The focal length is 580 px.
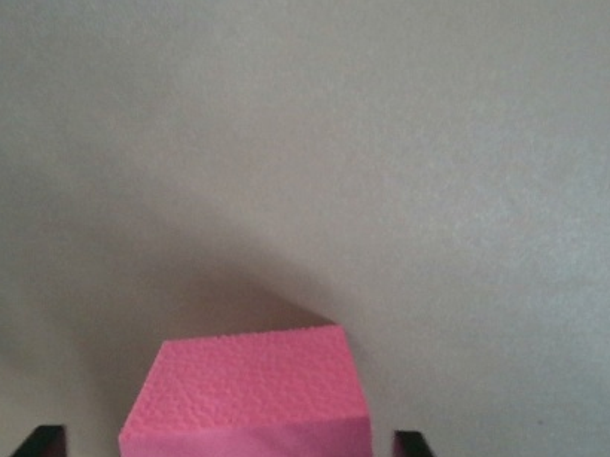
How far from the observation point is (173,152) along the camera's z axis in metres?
0.176

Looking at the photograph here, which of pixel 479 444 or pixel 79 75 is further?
pixel 479 444

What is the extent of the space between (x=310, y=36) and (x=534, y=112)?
2.84 inches

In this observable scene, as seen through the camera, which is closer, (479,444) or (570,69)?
(570,69)

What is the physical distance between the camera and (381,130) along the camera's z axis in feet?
0.587

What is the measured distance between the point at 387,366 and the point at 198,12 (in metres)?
0.127

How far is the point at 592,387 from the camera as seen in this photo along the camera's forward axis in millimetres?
200

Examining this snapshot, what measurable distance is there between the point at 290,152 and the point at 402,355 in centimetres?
7.7

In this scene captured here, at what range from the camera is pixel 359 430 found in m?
0.131

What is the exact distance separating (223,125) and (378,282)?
0.229 feet

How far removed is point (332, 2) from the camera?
171 mm

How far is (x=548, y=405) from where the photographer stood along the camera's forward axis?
7.89 inches

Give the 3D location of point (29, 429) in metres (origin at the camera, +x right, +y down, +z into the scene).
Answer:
(-0.096, 0.070, 0.191)

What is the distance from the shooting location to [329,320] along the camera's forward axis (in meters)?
0.190

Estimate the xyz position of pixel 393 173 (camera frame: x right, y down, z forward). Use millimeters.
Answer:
(27, -17, 182)

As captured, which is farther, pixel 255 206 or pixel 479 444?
pixel 479 444

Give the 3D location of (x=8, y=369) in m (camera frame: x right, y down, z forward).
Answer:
(-0.100, 0.048, 0.187)

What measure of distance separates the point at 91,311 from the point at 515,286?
0.139 m

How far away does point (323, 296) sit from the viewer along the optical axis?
188 millimetres

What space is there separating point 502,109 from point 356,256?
2.48 inches

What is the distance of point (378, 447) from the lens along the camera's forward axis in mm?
199
